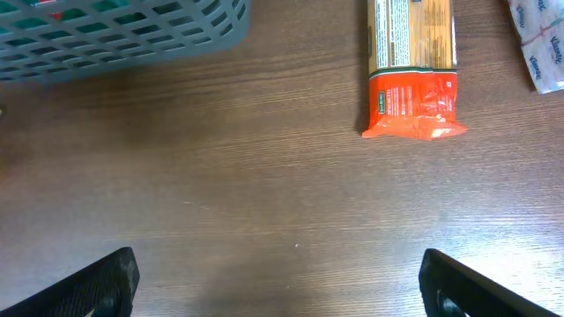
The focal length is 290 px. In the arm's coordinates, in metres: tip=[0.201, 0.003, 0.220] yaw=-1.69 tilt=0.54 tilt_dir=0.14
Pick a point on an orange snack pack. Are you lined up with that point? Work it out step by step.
Orange snack pack: pixel (411, 47)
Going straight down, the gripper lands at: (311, 206)
Offset right in the picture ≈ 0.104 m
Offset up in the picture ≈ 0.163 m
Picture right, in the arm's axes = (cos(yaw), sin(yaw)) = (cos(-1.69), sin(-1.69)) = (-0.119, -0.993)
Picture up, in the arm's axes = (-sin(yaw), cos(yaw)) = (0.993, -0.119)
Move = offset right × picture right + offset up × picture up = 0.104 × (-0.119, -0.993) + 0.163 × (0.993, -0.119) = (0.149, -0.123) m
Goal = tip + move = (0.201, 0.003) + (0.149, -0.123) = (0.350, -0.120) m
Length of the move = √(0.149² + (-0.123)²) = 0.193 m
Lined up (within 0.02 m)? 0.193 ≥ 0.02, so no
